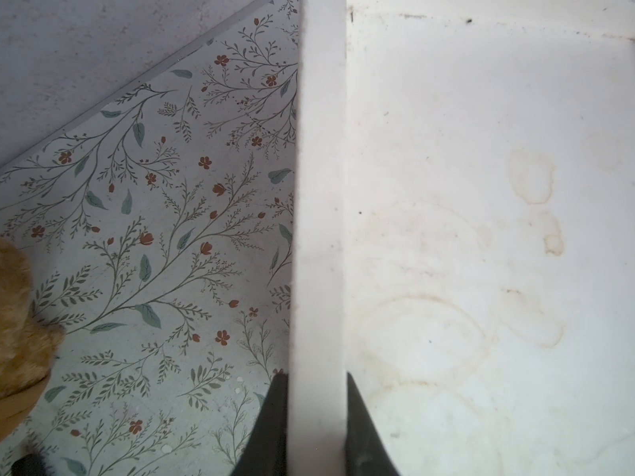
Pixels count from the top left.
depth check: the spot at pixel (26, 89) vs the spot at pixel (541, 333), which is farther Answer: The spot at pixel (26, 89), by depth.
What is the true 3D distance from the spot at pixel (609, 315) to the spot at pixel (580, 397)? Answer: Straight line: 1.4 inches.
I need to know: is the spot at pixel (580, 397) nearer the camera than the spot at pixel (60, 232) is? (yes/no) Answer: yes
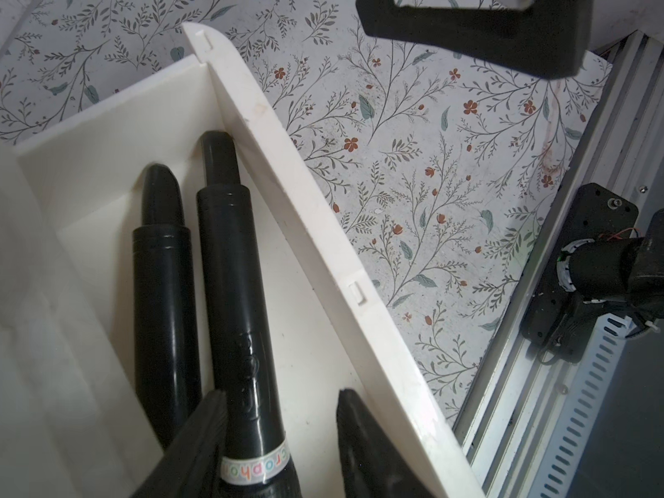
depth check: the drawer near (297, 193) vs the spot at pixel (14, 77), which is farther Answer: The spot at pixel (14, 77), by depth.
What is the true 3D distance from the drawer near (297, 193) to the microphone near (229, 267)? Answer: Straight line: 2.1 inches.
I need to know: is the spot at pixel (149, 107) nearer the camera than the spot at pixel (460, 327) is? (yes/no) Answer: yes
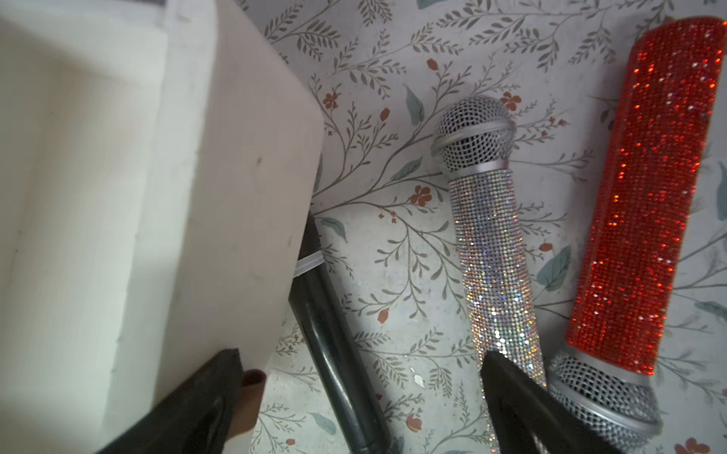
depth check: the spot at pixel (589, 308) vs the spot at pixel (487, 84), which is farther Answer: The spot at pixel (487, 84), by depth.
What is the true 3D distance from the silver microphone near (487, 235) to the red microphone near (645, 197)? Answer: Straight line: 3.6 inches.
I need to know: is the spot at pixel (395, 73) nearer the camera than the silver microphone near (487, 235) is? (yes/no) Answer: no
